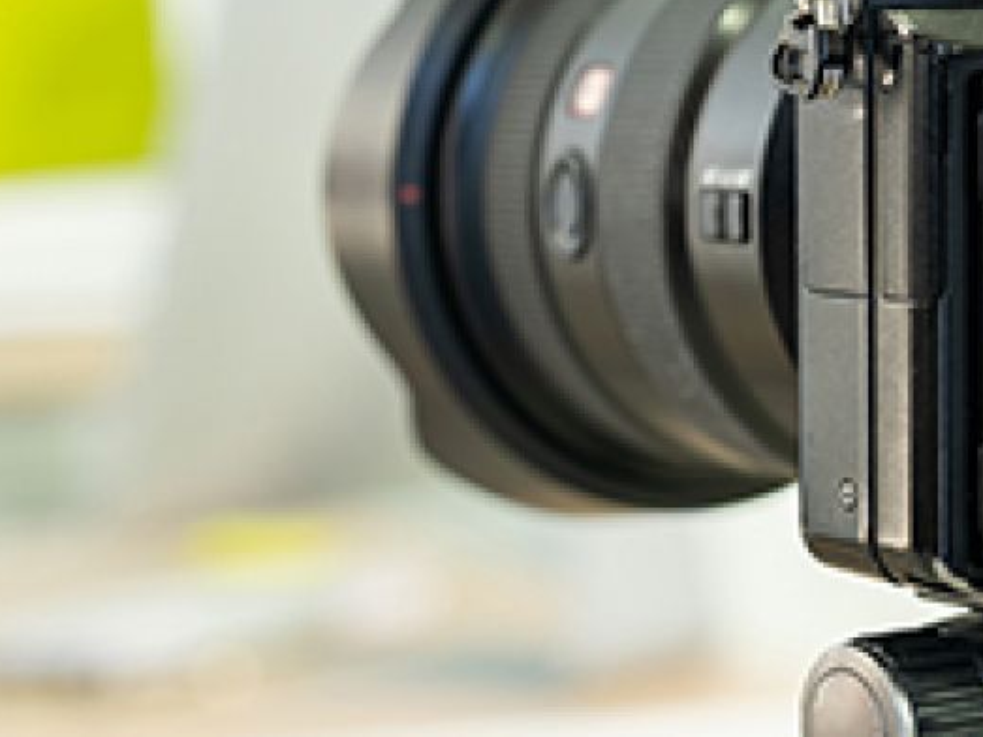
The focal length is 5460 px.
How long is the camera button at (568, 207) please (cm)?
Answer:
Estimated 1.4 cm.
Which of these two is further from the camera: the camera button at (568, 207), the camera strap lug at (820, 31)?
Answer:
the camera button
